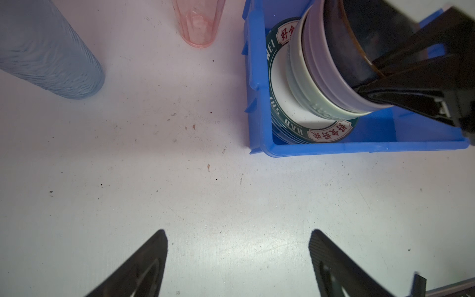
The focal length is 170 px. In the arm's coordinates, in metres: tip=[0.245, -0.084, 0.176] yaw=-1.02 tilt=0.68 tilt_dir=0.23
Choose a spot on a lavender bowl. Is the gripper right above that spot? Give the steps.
Lavender bowl: at (331, 77)
Spot straight below the gripper: (209, 200)
Gap right in the image ≈ 0.110 m
Gap up in the image ≈ 0.130 m
Image right, in the arm's axes = (cos(yaw), sin(yaw)) = (cos(-1.02), sin(-1.02)) = (0.523, -0.852)
Image up, in the arm's axes = (-sin(yaw), cos(yaw)) = (0.852, 0.523)
Move = gap right · image right + gap up · image up = 0.110 · (0.523, -0.852) + 0.130 · (0.852, 0.523) = (0.168, -0.026) m
Target = tip + move = (0.245, -0.084) + (0.168, -0.026) = (0.413, -0.110) m
Length of the move = √(0.168² + (-0.026)²) = 0.170 m
Lined up (within 0.02 m)? 0.170 ≥ 0.02, so no
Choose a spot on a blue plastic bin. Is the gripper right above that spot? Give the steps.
Blue plastic bin: at (334, 149)
Spot straight below the gripper: (209, 200)
Gap right in the image ≈ 0.139 m
Gap up in the image ≈ 0.065 m
Image right, in the arm's axes = (cos(yaw), sin(yaw)) = (cos(-1.02), sin(-1.02)) = (0.523, -0.852)
Image up, in the arm's axes = (-sin(yaw), cos(yaw)) = (0.852, 0.523)
Move = gap right · image right + gap up · image up = 0.139 · (0.523, -0.852) + 0.065 · (0.852, 0.523) = (0.128, -0.084) m
Target = tip + move = (0.245, -0.084) + (0.128, -0.084) = (0.373, -0.168) m
Length of the move = √(0.128² + (-0.084)²) = 0.153 m
Lined up (within 0.02 m)? 0.153 ≥ 0.02, so no
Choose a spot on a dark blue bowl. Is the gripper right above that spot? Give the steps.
Dark blue bowl: at (344, 38)
Spot straight below the gripper: (209, 200)
Gap right in the image ≈ 0.108 m
Gap up in the image ≈ 0.155 m
Image right, in the arm's axes = (cos(yaw), sin(yaw)) = (cos(-1.02), sin(-1.02)) = (0.523, -0.852)
Image up, in the arm's axes = (-sin(yaw), cos(yaw)) = (0.852, 0.523)
Move = gap right · image right + gap up · image up = 0.108 · (0.523, -0.852) + 0.155 · (0.852, 0.523) = (0.189, -0.011) m
Target = tip + move = (0.245, -0.084) + (0.189, -0.011) = (0.434, -0.095) m
Length of the move = √(0.189² + (-0.011)²) = 0.189 m
Lined up (within 0.02 m)? 0.189 ≥ 0.02, so no
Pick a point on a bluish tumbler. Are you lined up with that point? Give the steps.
Bluish tumbler: at (49, 54)
Spot straight below the gripper: (209, 200)
Gap right in the image ≈ -0.162 m
Gap up in the image ≈ 0.141 m
Image right, in the arm's axes = (cos(yaw), sin(yaw)) = (cos(-1.02), sin(-1.02)) = (0.523, -0.852)
Image up, in the arm's axes = (-sin(yaw), cos(yaw)) = (0.852, 0.523)
Move = gap right · image right + gap up · image up = -0.162 · (0.523, -0.852) + 0.141 · (0.852, 0.523) = (0.035, 0.212) m
Target = tip + move = (0.245, -0.084) + (0.035, 0.212) = (0.280, 0.128) m
Length of the move = √(0.035² + 0.212²) = 0.215 m
Lined up (within 0.02 m)? 0.215 ≥ 0.02, so no
